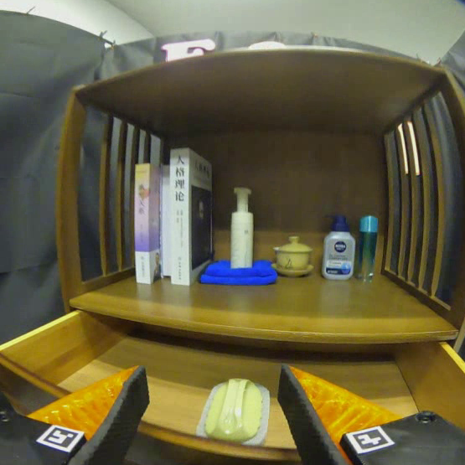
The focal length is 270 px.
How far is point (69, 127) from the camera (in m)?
0.320
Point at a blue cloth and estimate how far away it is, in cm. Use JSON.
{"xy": [219, 275], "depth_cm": 49.1}
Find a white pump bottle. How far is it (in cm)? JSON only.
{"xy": [242, 219], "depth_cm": 53.6}
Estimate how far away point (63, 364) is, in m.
0.330
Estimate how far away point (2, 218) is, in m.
0.674
